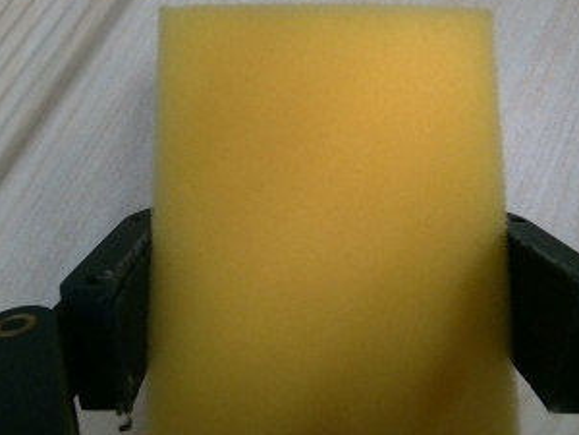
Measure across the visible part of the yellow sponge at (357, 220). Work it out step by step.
Actual size ≈ 6.6 cm
Edges: (155, 220), (502, 220)
Apparent size = 502 - 155 = 347 px
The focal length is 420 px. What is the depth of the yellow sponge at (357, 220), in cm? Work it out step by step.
Distance from the camera = focal length × actual size / apparent size = 420 × 6.6 / 347 = 8.0 cm
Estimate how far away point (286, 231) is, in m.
0.074
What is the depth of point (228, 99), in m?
0.075
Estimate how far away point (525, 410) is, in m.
0.091
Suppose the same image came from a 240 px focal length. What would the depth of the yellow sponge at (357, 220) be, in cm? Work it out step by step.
Distance from the camera = focal length × actual size / apparent size = 240 × 6.6 / 347 = 4.6 cm
